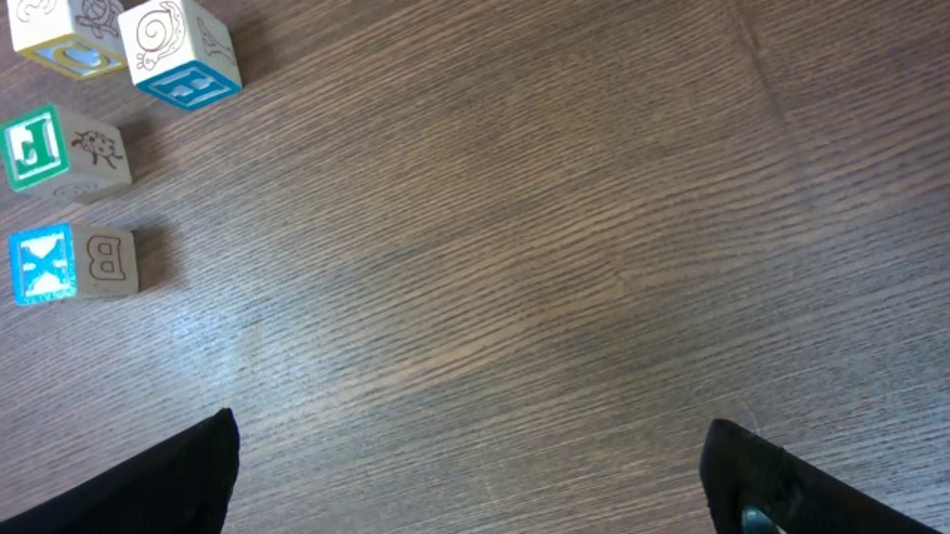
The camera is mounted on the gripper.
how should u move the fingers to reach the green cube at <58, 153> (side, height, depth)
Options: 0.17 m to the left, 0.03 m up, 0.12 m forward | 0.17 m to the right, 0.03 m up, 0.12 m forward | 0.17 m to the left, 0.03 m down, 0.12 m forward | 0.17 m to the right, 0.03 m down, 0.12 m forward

0.17 m to the left, 0.03 m up, 0.12 m forward

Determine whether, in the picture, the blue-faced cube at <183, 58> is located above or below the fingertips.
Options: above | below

above

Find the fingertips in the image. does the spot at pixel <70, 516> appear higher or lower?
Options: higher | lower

lower

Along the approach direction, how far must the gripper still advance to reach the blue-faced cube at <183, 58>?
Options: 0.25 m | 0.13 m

0.13 m

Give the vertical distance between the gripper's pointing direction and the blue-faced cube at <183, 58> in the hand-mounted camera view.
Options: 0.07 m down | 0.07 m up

0.07 m up

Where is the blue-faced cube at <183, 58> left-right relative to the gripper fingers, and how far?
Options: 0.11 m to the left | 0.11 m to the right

0.11 m to the left

